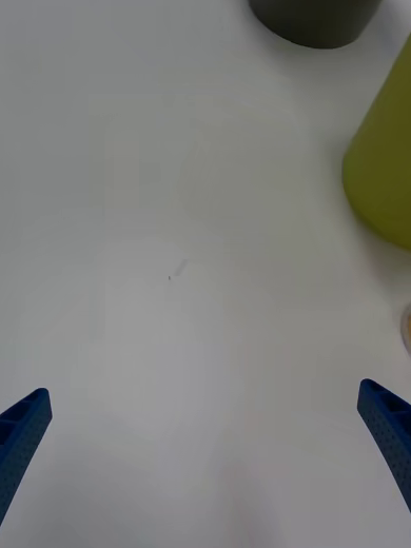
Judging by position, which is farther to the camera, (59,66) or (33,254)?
(59,66)

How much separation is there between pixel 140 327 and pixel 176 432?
0.082m

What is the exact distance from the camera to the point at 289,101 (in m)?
0.453

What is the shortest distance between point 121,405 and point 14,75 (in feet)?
1.059

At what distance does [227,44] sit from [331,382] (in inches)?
15.04

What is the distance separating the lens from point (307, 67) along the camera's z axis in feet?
1.570

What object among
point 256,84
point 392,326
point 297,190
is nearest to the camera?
point 392,326

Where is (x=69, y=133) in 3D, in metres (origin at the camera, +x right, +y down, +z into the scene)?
(-0.125, -0.129, 0.378)

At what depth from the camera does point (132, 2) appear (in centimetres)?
46.8

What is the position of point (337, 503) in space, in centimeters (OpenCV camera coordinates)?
(9.7, 16.8, 29.9)

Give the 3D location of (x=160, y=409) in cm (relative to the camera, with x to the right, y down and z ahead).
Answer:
(-3.3, 9.8, 29.9)

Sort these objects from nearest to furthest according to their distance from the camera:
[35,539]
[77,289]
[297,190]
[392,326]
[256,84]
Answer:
[35,539] < [77,289] < [392,326] < [297,190] < [256,84]

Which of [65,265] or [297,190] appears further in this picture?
[297,190]

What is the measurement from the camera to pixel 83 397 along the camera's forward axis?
29.0cm

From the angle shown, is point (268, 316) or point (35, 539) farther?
point (268, 316)

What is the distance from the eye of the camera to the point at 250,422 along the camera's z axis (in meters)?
0.310

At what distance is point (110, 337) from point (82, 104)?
0.756 feet

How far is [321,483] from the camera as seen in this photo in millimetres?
302

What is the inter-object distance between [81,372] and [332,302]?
0.217 m

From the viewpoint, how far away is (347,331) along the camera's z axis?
0.356 metres

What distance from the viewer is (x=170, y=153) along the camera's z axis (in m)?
0.395

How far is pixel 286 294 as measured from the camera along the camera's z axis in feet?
1.180

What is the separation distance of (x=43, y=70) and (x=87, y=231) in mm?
184
